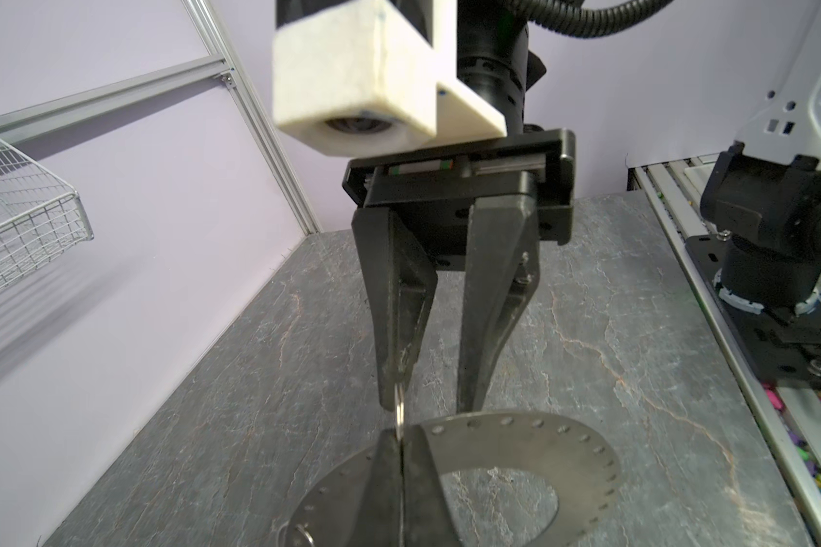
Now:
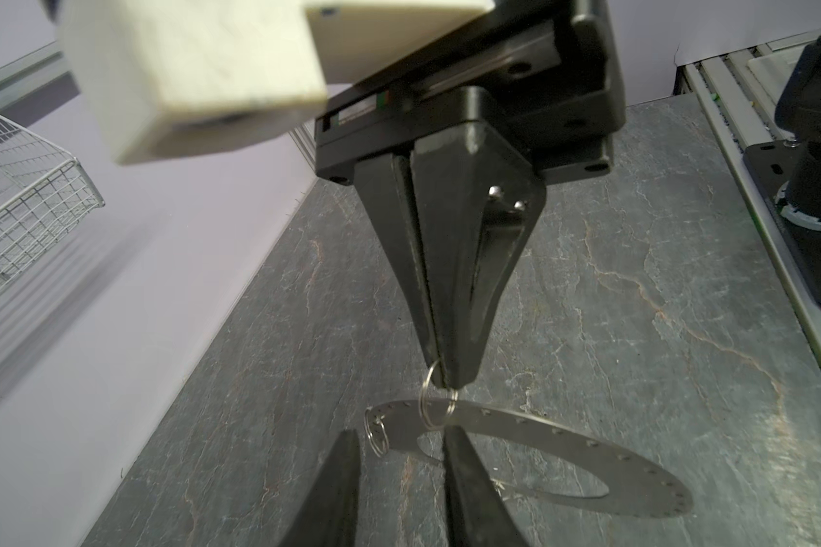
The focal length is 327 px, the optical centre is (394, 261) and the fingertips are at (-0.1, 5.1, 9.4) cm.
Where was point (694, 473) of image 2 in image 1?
[657, 546]
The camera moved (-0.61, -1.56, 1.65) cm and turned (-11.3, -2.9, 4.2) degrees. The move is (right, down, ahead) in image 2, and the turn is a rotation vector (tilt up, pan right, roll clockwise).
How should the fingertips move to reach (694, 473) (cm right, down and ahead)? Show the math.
Same point in image 1: (657, 546)
Lens distortion: small
Without the rotation = (657, 546) rotated by (11.3, 2.9, -4.2) degrees = (665, 439)
Shift in y = 439 - 473 = -34 px
Pixels from centre = 439 - 261 = 178 px
Depth = (focal length · move down - pixels from centre · move ahead) / shift = (327 · (-1.56) - 178 · 1.65) / (-34) = (-510.12 - 293.7) / (-34) = -803.82 / (-34) = 23.6 cm
Right of the camera ≈ 21.7 cm
Down from the camera ≈ 14.3 cm
From the fingertips = (right, down, depth) - fingertips = (21.7, 14.3, 23.6) - (-0.1, 5.1, 9.4) = (21.8, 9.2, 14.2) cm
Would closing now pinch that exact spot? no
